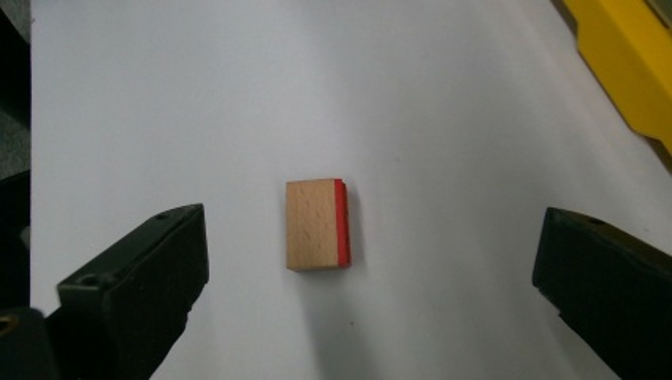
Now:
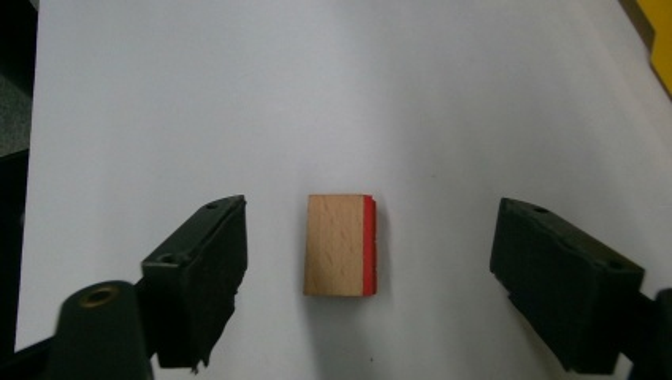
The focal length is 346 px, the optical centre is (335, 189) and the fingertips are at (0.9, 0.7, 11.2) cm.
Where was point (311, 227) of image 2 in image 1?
[290, 209]
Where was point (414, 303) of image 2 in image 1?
[386, 269]
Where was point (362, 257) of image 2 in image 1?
[336, 232]
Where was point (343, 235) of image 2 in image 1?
[318, 214]
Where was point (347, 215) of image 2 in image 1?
[320, 197]
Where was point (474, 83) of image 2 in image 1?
[428, 77]
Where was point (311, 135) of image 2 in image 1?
[286, 131]
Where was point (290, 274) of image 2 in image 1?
[275, 253]
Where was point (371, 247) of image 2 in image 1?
[343, 223]
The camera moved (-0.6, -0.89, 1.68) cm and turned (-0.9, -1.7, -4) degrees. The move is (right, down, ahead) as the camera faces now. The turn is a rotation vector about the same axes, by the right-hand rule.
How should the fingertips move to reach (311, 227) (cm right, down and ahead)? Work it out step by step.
In image 1: (290, 209)
Lens distortion: small
Corrected for the turn = (290, 209) rotated by (0.9, 1.7, 4) degrees = (299, 201)
Parallax in y = 201 - 227 = -26 px
Pixels from centre = 201 - 189 = 12 px
Depth = (focal length · move down - pixels from centre · move ahead) / parallax = (346 · (-0.89) - 12 · 1.68) / (-26) = (-307.94 - 20.16) / (-26) = -328.1 / (-26) = 12.6 cm
Right of the camera = (x - centre x) · depth / focal length = (311 - 335) · 12.6 / 346 = -0.9 cm
Down from the camera = (y - centre y) · depth / focal length = (227 - 189) · 12.6 / 346 = 1.4 cm
From the fingertips = (right, down, depth) - fingertips = (-0.9, 1.4, 12.6) - (0.9, 0.7, 11.2) = (-1.8, 0.7, 1.4) cm
If I closed now, would that point be between the fingertips? maybe
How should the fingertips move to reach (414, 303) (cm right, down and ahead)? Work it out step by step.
In image 1: (386, 269)
Lens distortion: small
Corrected for the turn = (386, 269) rotated by (0.9, 1.7, 4) degrees = (391, 267)
Parallax in y = 267 - 303 = -36 px
Pixels from centre = 267 - 189 = 78 px
Depth = (focal length · move down - pixels from centre · move ahead) / parallax = (346 · (-0.89) - 78 · 1.68) / (-36) = (-307.94 - 131.04) / (-36) = -438.98 / (-36) = 12.2 cm
Right of the camera = (x - centre x) · depth / focal length = (414 - 335) · 12.2 / 346 = 2.8 cm
Down from the camera = (y - centre y) · depth / focal length = (303 - 189) · 12.2 / 346 = 4.0 cm
From the fingertips = (right, down, depth) - fingertips = (2.8, 4.0, 12.2) - (0.9, 0.7, 11.2) = (1.9, 3.3, 1.0) cm
If I closed now, would that point be between the fingertips? no
